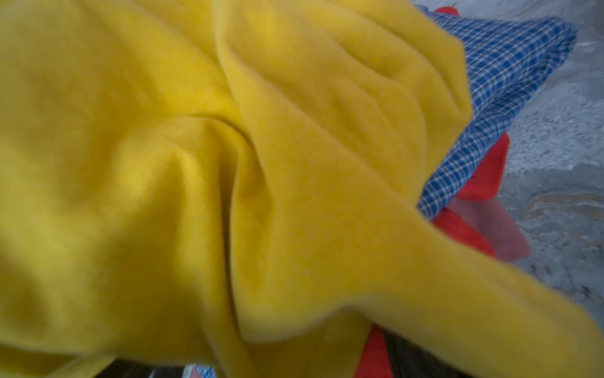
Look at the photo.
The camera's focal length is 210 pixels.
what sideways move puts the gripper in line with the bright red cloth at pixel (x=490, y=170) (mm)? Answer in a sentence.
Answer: The sideways correction needed to align the end effector with the bright red cloth at pixel (x=490, y=170) is 121 mm to the right.
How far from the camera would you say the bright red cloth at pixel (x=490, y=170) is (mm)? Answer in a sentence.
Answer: The bright red cloth at pixel (x=490, y=170) has a depth from the camera of 124 mm.
